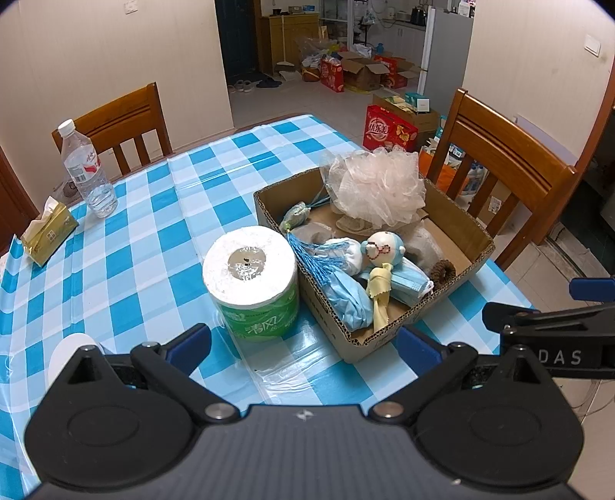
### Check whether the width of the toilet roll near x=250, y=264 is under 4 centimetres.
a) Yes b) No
b

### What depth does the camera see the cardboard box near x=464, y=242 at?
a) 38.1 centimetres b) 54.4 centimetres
a

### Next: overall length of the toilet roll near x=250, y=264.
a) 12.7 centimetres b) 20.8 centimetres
a

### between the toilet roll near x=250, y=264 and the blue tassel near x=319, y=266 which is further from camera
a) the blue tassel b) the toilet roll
a

